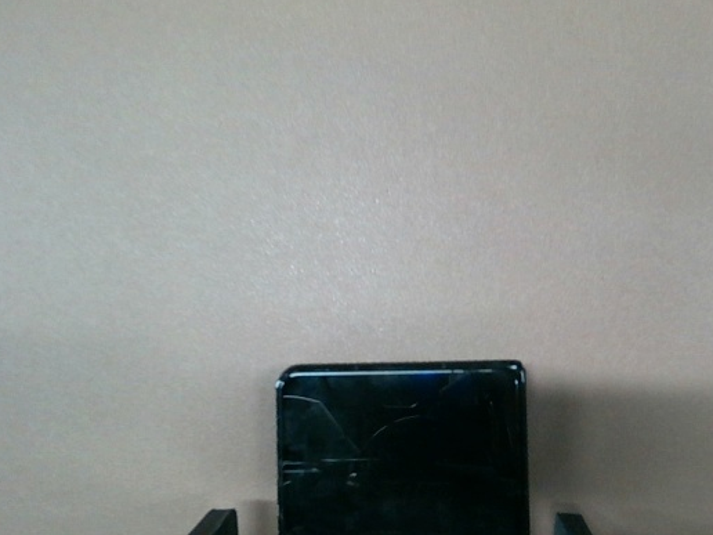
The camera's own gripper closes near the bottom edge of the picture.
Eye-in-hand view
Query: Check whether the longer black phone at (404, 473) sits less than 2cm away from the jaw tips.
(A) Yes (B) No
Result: B
